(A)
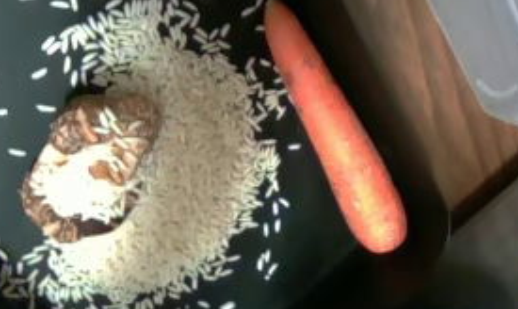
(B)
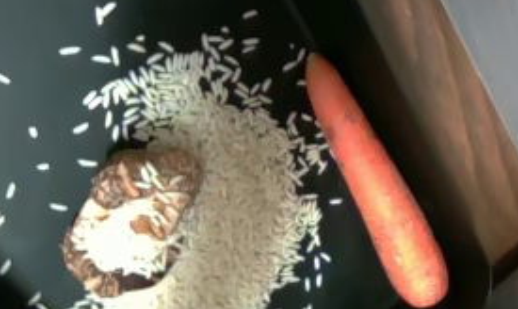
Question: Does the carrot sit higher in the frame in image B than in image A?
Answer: no

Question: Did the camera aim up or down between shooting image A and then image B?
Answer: up

